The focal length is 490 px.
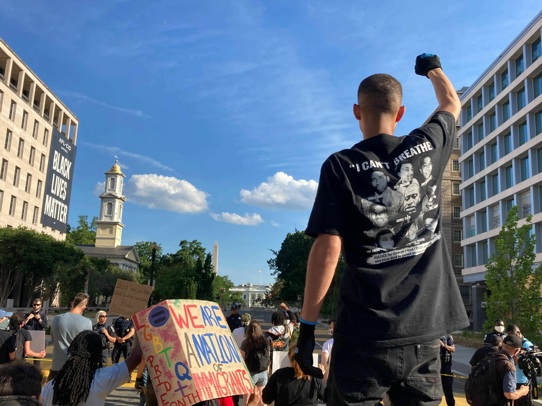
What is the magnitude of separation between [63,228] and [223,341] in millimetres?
68076

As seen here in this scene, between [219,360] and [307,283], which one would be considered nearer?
[307,283]

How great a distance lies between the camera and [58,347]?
6723 millimetres

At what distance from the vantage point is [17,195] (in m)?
54.2

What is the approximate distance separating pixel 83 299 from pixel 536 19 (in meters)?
40.8

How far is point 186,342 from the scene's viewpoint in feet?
9.86

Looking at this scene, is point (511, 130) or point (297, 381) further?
point (511, 130)

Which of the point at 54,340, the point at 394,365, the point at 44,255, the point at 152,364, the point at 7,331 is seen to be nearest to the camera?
the point at 394,365

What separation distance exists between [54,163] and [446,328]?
6638 centimetres

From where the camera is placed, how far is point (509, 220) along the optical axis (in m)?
24.3

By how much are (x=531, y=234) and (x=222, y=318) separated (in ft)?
131

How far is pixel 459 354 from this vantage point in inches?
897

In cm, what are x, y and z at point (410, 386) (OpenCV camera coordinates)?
(56, 74, 194)

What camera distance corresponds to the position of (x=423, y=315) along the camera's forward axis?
200cm

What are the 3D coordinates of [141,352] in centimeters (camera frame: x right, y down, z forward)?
(-84, 97, 317)

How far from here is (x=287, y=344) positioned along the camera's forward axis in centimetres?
1045

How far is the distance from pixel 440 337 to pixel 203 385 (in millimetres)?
1503

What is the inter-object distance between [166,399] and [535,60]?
42.3 m

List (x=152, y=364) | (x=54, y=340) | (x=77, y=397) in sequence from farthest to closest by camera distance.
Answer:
(x=54, y=340) → (x=77, y=397) → (x=152, y=364)

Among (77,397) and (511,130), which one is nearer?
(77,397)

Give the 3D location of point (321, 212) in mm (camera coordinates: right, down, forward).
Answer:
(212, 41, 2051)

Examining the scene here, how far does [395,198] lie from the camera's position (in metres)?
2.11

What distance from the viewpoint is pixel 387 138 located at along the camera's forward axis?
2.22 meters
